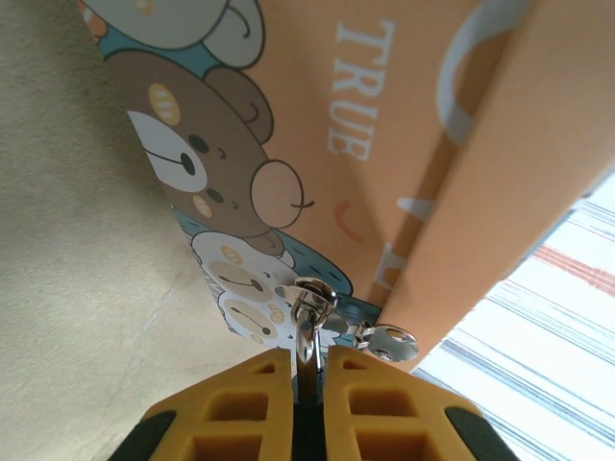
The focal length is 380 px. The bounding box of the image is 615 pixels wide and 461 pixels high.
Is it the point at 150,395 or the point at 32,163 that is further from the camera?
the point at 150,395

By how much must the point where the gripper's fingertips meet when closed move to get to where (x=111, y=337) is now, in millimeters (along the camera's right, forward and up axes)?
(-70, 39, -3)

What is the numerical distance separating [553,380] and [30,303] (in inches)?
29.85

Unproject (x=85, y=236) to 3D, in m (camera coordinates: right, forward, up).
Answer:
(-0.059, 0.101, -0.002)

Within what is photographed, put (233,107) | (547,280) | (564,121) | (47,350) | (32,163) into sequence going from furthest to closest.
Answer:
(547,280) > (47,350) > (32,163) > (233,107) > (564,121)

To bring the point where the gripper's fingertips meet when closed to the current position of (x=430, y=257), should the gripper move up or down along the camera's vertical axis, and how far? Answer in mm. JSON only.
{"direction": "up", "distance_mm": 30}

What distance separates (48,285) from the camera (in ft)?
0.322

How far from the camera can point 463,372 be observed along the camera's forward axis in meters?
0.655

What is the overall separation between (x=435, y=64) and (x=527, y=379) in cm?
74.7

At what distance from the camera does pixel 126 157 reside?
0.101 metres

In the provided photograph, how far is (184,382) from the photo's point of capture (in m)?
0.205

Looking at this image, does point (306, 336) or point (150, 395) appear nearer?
point (306, 336)

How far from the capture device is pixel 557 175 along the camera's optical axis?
0.146 feet

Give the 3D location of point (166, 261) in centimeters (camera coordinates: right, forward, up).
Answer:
(-5.0, 13.8, -1.1)

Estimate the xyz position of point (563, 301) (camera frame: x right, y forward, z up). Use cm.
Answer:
(45.1, 64.9, -12.3)

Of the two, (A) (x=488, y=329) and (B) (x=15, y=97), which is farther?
(A) (x=488, y=329)

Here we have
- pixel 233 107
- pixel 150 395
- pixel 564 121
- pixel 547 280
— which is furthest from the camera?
pixel 547 280

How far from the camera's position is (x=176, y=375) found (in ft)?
0.629

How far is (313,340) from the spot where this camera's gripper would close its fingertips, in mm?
12

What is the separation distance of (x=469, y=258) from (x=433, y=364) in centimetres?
68.1

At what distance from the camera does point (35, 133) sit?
0.078m

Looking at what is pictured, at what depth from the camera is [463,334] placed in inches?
26.32

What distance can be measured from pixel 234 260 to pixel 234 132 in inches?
1.87

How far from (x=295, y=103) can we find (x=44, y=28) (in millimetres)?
54

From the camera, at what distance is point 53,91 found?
0.077 metres

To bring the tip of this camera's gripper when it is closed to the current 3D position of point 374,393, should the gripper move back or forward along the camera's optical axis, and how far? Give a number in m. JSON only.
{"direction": "back", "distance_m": 0.022}
